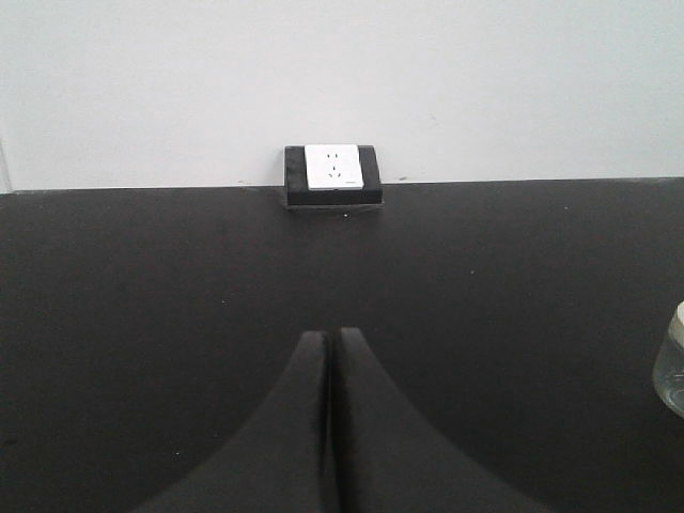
With point [669, 329] as zero, what's the depth of point [539, 204]?
(A) 40.3 centimetres (B) 15.2 centimetres (C) 24.8 centimetres
A
Please determine how far apart point [539, 204] and point [416, 243] are.
(A) 25.6 centimetres (B) 39.8 centimetres (C) 95.9 centimetres (D) 61.7 centimetres
A
Work out how much farther point [480, 43] lies from the camera than point [436, 253] does.
(A) 6.2 centimetres (B) 13.8 centimetres (C) 9.3 centimetres
B
camera to point [416, 243] distance pls
(A) 70.2 centimetres (B) 44.8 centimetres
A
Determine whether point [328, 37] is positioned farther from the camera than point [301, 435].
(A) No (B) Yes
B
In the actual world, point [669, 329] is how far from point [301, 435]?
(A) 70.4 centimetres (B) 45.2 centimetres
B
What's the length of the vector from point [480, 43] to point [436, 253]?
(A) 22.6 centimetres (B) 14.2 centimetres (C) 35.9 centimetres
C
